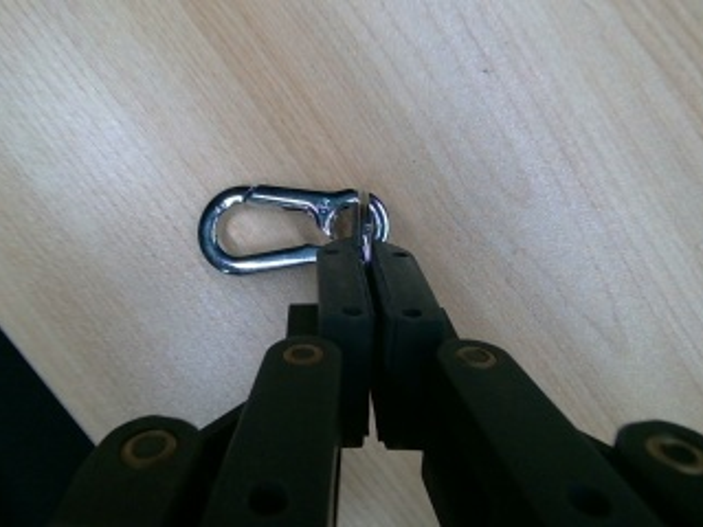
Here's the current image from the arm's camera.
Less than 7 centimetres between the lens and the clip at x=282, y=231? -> No
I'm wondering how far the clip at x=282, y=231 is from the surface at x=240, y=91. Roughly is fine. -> ~4 centimetres
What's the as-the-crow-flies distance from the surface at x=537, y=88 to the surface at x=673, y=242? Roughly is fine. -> ~6 centimetres
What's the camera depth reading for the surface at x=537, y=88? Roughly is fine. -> ~13 centimetres
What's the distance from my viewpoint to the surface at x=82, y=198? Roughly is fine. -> ~12 centimetres
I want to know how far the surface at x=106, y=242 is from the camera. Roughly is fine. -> ~12 centimetres
